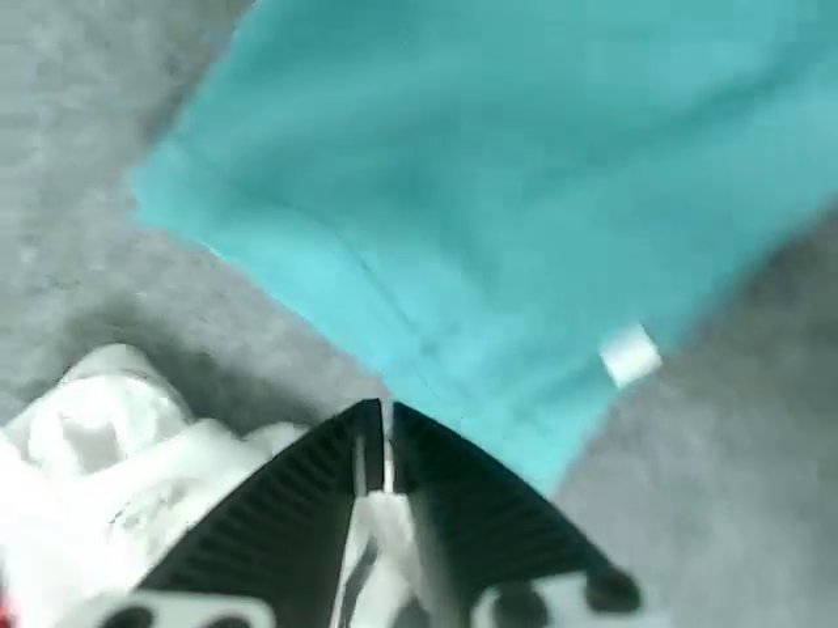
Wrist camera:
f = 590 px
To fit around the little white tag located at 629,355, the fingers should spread 0.6 inches.
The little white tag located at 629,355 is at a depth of 7.1 inches.
